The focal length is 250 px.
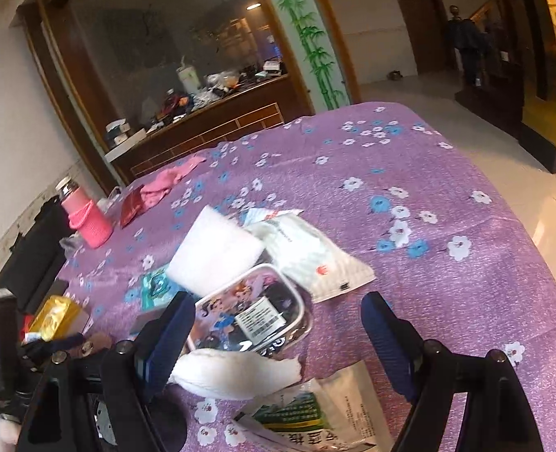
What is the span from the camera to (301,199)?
12.99 inches

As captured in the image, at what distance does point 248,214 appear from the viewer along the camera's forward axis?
34.3 centimetres

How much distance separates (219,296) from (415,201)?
8.69 inches

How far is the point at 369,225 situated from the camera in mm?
251

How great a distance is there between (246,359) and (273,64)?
3.871 feet

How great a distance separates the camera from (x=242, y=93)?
1.04 m

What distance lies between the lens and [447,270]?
17.3 centimetres

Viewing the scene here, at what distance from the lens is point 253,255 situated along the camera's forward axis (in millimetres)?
236

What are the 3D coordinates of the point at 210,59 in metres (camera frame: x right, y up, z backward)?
(-0.363, 0.891, -1.096)

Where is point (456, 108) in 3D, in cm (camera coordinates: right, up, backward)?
(194.0, 127.6, -200.3)

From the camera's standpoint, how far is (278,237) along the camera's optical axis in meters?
0.22

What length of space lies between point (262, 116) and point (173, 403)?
1.16 metres

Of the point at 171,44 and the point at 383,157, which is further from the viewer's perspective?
the point at 171,44

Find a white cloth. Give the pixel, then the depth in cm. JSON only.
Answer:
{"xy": [238, 372], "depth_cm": 14.9}

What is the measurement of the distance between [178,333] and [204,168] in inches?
20.67

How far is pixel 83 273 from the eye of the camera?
0.43m

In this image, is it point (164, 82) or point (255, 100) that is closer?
point (255, 100)

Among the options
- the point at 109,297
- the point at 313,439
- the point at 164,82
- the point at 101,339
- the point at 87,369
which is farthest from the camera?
the point at 164,82
